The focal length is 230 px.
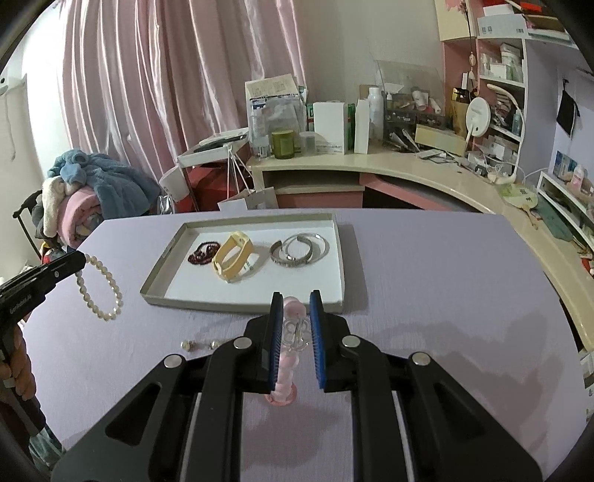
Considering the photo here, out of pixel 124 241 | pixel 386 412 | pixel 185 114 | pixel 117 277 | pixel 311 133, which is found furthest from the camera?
pixel 185 114

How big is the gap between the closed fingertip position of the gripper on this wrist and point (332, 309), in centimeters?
14.5

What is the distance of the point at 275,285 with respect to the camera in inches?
12.42

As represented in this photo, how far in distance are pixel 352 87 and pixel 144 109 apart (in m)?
1.05

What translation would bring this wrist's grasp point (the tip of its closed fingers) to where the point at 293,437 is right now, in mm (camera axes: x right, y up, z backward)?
(-4, -151, -29)

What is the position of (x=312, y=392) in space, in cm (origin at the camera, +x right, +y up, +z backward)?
(1.6, -15.5, -19.6)

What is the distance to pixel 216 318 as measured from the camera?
0.916 ft

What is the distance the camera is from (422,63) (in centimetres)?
72.3

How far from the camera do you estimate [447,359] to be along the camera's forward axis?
0.642 ft

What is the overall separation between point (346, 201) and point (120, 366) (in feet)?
2.60

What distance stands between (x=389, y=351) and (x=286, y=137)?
0.70 meters

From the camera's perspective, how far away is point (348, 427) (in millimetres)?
161

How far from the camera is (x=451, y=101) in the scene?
0.72m

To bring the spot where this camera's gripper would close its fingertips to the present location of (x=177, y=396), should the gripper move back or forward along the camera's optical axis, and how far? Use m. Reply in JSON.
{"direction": "back", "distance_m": 0.081}

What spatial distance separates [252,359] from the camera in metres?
0.07

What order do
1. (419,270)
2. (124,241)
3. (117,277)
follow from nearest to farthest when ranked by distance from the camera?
(419,270) < (117,277) < (124,241)

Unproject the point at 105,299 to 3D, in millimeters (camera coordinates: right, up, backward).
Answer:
(-360, -110, -310)

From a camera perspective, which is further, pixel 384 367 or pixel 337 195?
pixel 337 195

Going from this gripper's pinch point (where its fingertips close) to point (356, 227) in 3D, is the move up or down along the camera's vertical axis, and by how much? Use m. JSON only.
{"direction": "up", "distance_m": 0.061}

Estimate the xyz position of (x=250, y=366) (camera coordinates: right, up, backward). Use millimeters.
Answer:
(-15, -41, -67)

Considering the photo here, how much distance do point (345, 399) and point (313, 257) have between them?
21.5 cm

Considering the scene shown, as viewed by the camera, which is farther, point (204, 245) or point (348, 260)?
point (204, 245)

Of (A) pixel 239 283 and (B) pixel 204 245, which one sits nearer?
(A) pixel 239 283

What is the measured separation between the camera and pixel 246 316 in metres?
0.28

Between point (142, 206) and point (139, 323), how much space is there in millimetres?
1027

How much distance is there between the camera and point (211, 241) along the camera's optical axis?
407mm

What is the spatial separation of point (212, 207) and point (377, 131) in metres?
0.74
